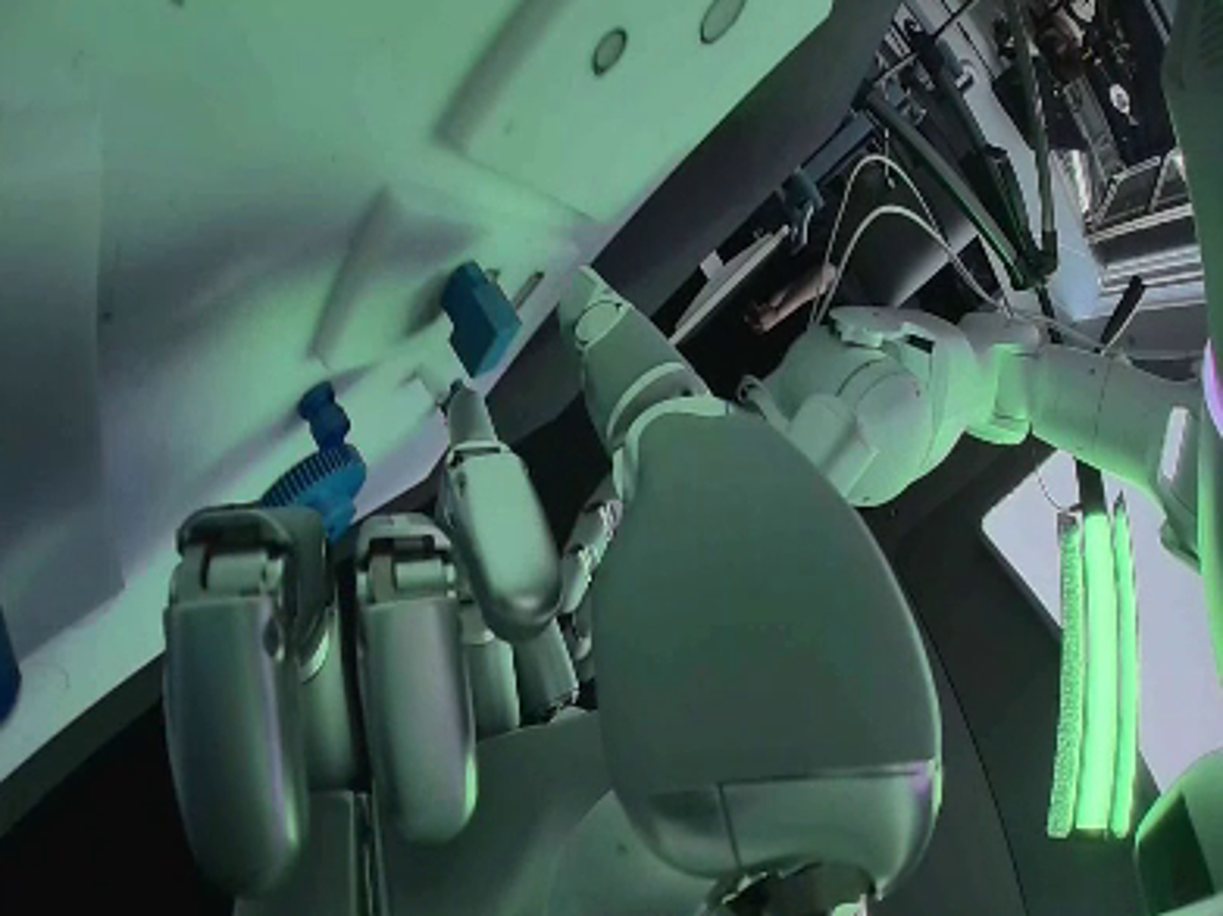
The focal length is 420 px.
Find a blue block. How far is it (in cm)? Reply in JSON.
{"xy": [486, 320], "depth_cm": 12.7}
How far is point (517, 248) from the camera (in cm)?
15.4
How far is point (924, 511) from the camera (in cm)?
202.8
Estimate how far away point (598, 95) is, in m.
0.108
